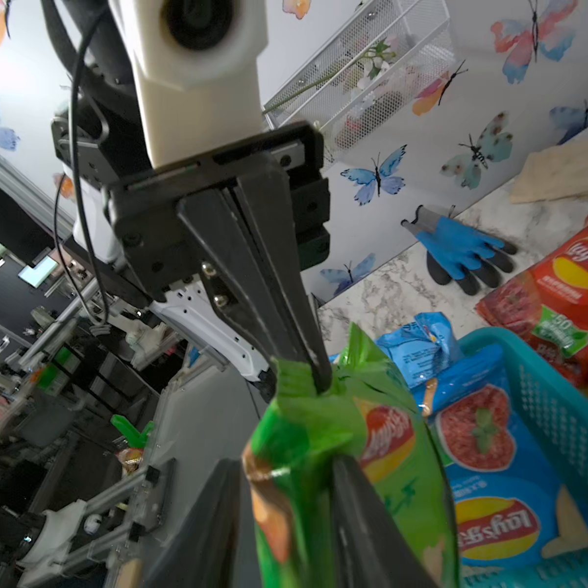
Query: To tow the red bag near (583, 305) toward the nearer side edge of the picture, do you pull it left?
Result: no
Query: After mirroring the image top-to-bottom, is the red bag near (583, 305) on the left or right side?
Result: right
